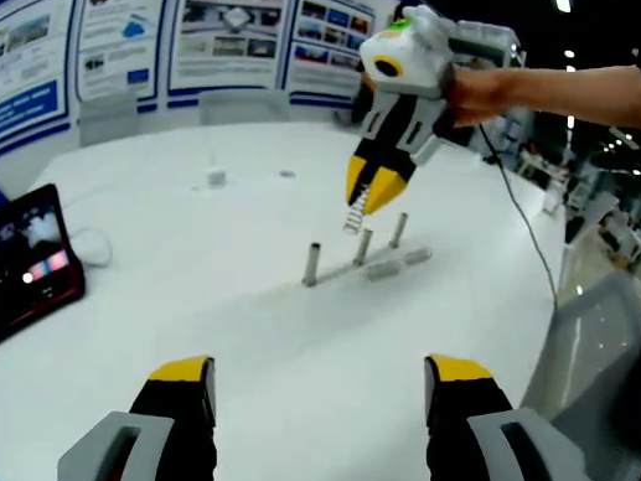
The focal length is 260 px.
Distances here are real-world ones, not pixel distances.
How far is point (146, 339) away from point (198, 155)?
546mm

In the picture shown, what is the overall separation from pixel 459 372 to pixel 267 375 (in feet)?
0.57

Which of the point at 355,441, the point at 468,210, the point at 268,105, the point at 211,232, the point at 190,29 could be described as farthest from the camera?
the point at 190,29

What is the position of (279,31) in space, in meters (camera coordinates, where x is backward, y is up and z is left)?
(-1.701, 1.776, 0.339)

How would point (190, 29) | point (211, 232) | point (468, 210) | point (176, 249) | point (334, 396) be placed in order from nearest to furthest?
point (334, 396) < point (176, 249) < point (211, 232) < point (468, 210) < point (190, 29)

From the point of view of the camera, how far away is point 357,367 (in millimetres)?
229

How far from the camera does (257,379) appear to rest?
0.20 meters

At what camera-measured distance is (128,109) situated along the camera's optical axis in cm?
125.4

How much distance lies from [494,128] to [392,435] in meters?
2.65

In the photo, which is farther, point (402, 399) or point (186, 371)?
point (402, 399)

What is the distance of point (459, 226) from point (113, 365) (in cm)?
62.4

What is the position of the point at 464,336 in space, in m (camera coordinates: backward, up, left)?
(-0.272, -0.118, -0.176)

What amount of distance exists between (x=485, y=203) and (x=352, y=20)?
2451mm

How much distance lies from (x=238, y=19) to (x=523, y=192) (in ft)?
7.45

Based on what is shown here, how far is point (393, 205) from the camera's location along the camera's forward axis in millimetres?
541

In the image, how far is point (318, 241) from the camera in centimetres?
39.0

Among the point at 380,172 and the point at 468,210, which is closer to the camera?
the point at 380,172

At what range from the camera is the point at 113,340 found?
0.19 meters

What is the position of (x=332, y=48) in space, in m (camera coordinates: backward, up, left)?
(-2.069, 1.862, -0.131)

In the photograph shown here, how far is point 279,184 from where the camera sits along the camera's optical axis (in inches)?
20.92

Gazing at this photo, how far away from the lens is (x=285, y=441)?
161mm

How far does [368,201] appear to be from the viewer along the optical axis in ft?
0.77

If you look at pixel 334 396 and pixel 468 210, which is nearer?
pixel 334 396
